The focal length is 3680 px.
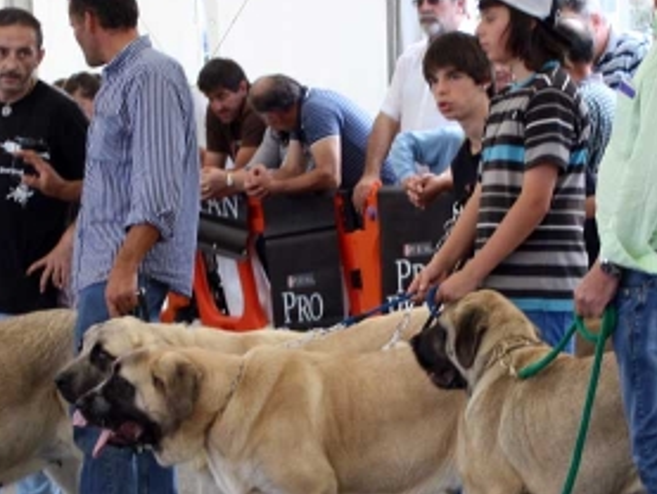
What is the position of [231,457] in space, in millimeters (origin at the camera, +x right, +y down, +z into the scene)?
(-297, 641, 11245)

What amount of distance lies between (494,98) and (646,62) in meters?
2.23

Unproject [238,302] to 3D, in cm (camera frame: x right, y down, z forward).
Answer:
(-50, 31, 2063)

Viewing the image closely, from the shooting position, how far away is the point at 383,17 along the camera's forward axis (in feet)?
73.2

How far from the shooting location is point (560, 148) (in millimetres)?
10726

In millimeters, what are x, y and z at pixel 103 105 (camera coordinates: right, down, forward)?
(-775, -486, 12659)

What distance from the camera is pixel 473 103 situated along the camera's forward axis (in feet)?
40.5

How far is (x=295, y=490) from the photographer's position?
11.1m

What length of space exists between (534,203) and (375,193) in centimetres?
719

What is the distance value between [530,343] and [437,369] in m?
0.44

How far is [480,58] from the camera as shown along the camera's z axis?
12.3 meters

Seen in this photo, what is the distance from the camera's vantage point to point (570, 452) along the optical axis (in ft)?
32.5

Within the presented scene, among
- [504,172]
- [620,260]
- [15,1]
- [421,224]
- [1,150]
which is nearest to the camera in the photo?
[620,260]

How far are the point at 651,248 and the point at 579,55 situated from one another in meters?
1.95

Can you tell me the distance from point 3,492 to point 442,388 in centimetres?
729

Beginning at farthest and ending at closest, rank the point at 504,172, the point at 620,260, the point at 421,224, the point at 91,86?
the point at 91,86 > the point at 421,224 > the point at 504,172 > the point at 620,260

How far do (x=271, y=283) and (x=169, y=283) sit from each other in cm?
702

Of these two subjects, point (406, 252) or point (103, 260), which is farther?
point (406, 252)

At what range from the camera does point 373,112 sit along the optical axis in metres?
22.8

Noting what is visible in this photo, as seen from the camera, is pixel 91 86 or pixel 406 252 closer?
pixel 406 252

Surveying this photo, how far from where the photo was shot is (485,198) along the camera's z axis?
1117 cm

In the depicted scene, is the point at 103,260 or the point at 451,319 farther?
the point at 103,260

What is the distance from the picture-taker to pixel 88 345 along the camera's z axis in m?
11.8
